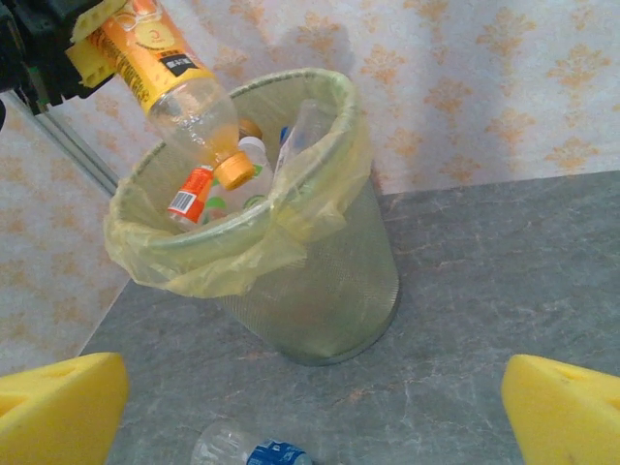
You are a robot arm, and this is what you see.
gripper opening for the orange cap located at (235, 170): 29 mm.
3D distance between the orange cap located at (235, 170) and the bin located at (297, 265): 98 mm.
